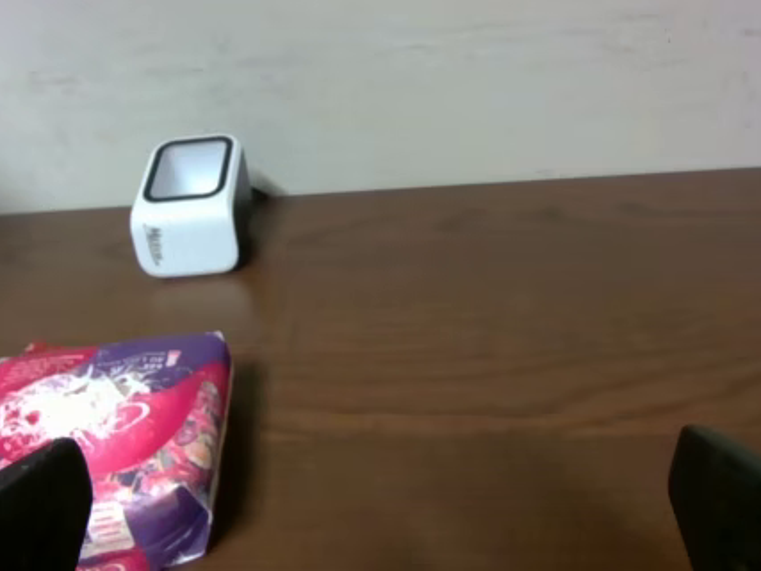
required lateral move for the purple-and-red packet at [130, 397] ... left
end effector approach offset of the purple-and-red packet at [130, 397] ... 6 inches
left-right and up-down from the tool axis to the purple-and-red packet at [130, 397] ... 5 inches left / 4 inches down
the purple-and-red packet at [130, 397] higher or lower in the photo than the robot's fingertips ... higher
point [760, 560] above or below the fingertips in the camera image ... below
